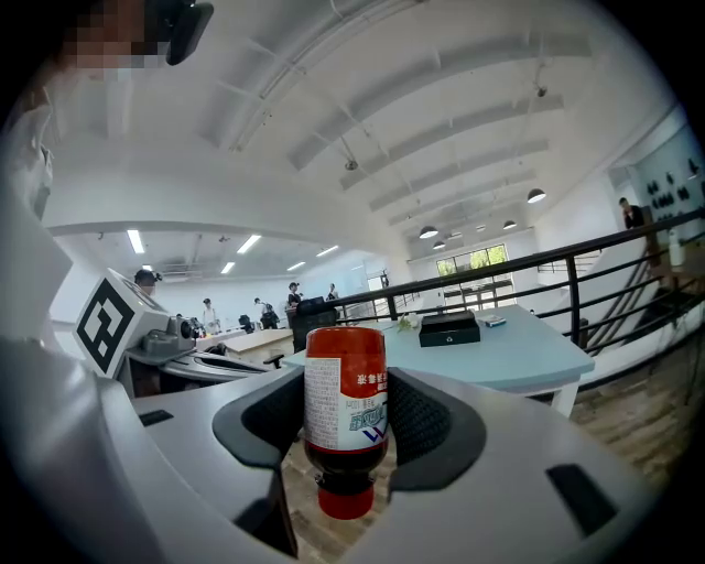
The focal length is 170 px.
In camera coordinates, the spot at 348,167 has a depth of 2.15m.
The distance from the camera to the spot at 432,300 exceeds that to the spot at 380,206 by 1.87m.
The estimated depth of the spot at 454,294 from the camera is 6.26m.
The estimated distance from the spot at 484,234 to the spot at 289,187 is 6.72m.
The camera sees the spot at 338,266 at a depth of 6.26m.
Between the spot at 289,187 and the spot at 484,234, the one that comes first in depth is the spot at 289,187.
